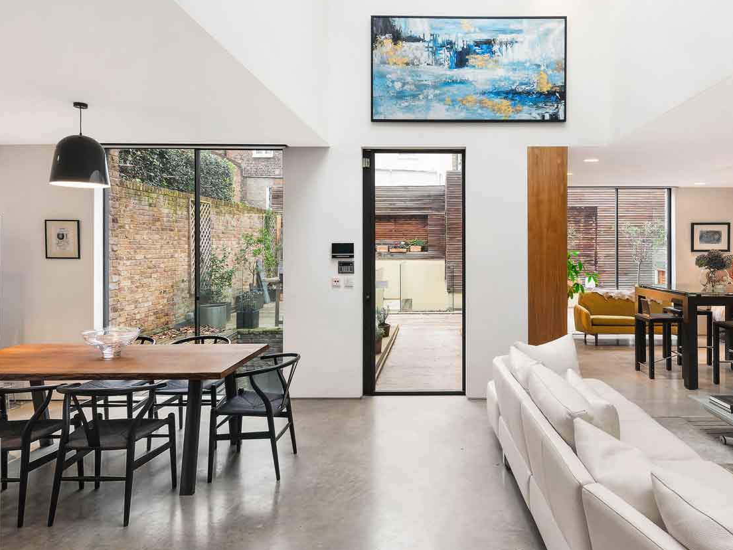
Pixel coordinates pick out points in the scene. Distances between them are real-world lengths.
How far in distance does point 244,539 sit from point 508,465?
5.34ft

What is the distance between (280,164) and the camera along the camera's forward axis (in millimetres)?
5641

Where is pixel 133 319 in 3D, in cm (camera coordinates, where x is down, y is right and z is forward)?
(44, -234, 599)

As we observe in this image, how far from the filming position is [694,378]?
526 centimetres

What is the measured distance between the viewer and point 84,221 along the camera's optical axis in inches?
224

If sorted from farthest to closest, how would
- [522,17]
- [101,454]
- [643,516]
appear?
[522,17]
[101,454]
[643,516]

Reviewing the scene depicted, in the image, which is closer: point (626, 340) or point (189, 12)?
point (189, 12)

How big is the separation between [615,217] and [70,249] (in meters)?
7.57

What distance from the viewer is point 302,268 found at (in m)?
5.45

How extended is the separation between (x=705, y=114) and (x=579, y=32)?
6.66ft

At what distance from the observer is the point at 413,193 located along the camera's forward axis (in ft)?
17.9

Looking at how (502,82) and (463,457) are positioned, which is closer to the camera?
(463,457)

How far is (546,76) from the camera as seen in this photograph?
5093 mm

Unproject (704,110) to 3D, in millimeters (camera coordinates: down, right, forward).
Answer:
(-1138, 2351, 3424)

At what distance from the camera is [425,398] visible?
5322 mm

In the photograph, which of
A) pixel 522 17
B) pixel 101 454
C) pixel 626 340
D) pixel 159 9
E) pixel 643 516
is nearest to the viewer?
pixel 643 516

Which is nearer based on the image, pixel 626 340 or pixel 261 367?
pixel 261 367

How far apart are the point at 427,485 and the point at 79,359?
2425 millimetres

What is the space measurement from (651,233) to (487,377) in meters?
4.99

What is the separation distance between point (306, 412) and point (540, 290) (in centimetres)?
248

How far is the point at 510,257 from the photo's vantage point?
519cm

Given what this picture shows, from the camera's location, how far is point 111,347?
3.91 meters

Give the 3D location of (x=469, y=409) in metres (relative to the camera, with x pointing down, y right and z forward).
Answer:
(1.23, 0.97, 4.94)
